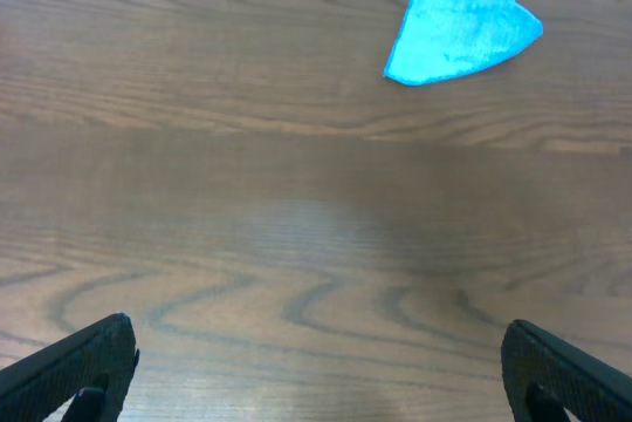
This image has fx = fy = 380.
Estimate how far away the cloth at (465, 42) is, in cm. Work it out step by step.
True size ≈ 18.0 cm
Edges: (396, 42), (531, 42)
Size in the image = 531 - 396 = 135 px
Distance from the camera = focal length * true size / size in the image = 380 * 18.0 / 135 = 50.7 cm
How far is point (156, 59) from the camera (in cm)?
50.9
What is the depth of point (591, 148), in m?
0.471
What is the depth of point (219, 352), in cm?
36.0
